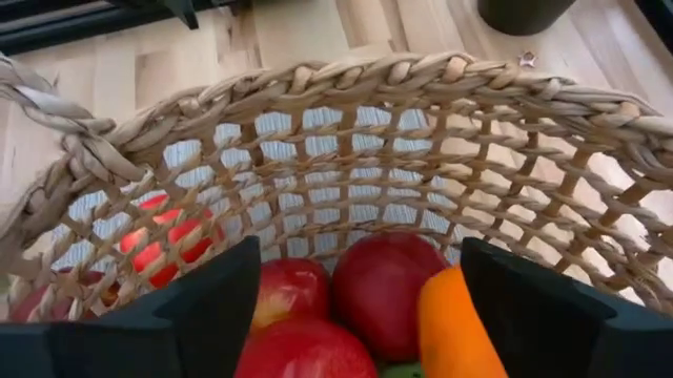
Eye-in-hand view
Does the TCP fall short of the basket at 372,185 after 300 mm along its heading? Return JSON. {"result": false}
Find the left/right offset of the produce at 386,266 relative to the tips of the gripper. [mm] Return JSON. Use signs: + is right. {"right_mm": 20}
gripper has to go left to reach the basket? Return JSON. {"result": false}
does the gripper need to shift right to line up with the black pot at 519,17
Return JSON. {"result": true}
How far does the arm still need to advance before the fingertips are even with the black pot in mm? Return JSON. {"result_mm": 262}
I'm the arm. In my wrist camera, how far is the produce at 386,266 above or below where I'm pointing in mm? Return JSON. Count up as positive. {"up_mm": -57}
